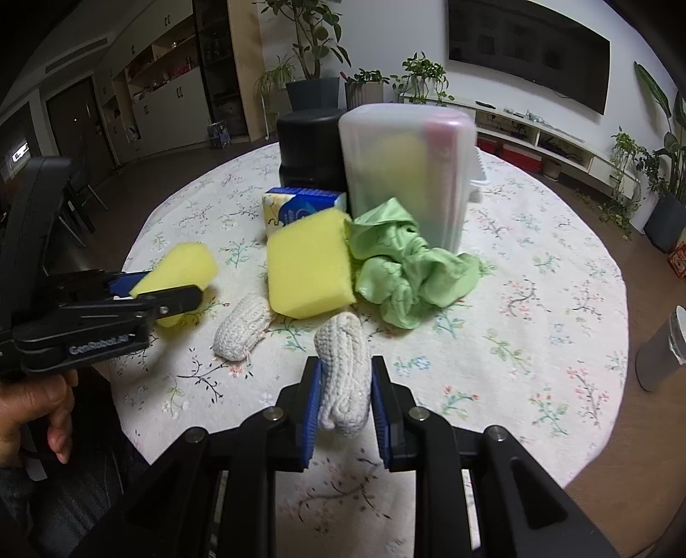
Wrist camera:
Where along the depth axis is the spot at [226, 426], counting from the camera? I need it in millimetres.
137 mm
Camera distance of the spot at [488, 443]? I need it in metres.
0.061 m
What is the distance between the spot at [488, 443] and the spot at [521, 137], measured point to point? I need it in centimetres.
219.3 cm
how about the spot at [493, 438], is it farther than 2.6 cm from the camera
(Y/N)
Y
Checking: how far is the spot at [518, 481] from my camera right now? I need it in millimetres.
48 mm
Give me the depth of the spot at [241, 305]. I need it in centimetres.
17.6 cm
